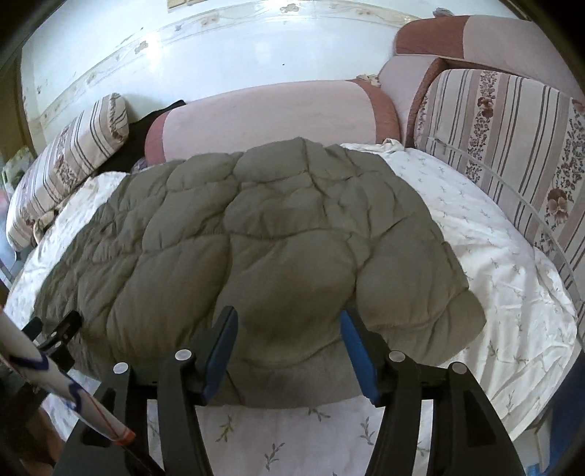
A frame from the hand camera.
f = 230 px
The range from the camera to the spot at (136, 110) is 0.645 m.
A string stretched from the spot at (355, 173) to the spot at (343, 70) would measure 0.742 m.
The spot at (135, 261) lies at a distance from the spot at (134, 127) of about 0.756 m.
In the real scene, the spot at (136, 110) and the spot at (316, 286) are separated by 1.039 m, point to point.
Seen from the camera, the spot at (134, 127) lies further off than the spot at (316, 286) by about 0.429 m.
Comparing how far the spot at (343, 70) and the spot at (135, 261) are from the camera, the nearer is the spot at (135, 261).
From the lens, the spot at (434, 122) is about 0.458 m away.
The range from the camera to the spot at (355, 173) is 0.264 m.
